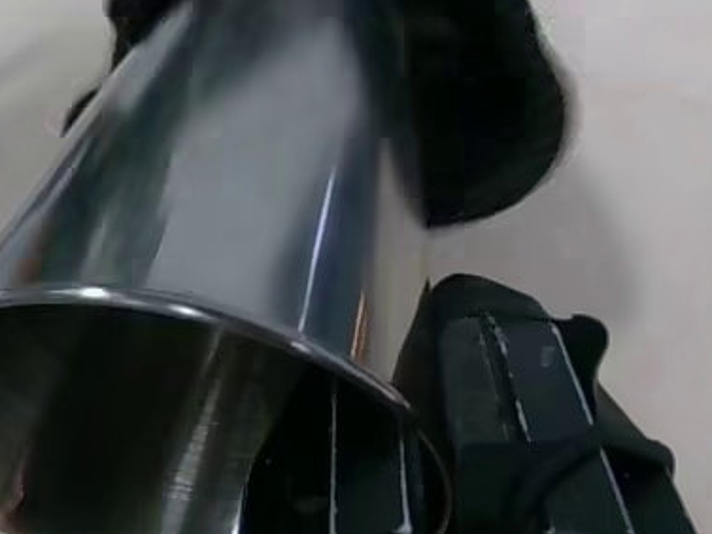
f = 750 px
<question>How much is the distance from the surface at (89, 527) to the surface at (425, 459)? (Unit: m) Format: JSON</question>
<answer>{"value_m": 0.042}</answer>
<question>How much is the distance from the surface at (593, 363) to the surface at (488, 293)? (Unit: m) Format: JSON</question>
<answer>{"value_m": 0.015}</answer>
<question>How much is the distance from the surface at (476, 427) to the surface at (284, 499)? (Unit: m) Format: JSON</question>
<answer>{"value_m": 0.018}</answer>
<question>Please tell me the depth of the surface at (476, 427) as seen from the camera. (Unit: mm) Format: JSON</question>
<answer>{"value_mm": 66}</answer>
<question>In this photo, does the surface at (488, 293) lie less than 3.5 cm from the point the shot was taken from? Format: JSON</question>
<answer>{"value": false}</answer>
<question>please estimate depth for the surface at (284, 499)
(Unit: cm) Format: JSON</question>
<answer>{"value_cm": 6.2}</answer>
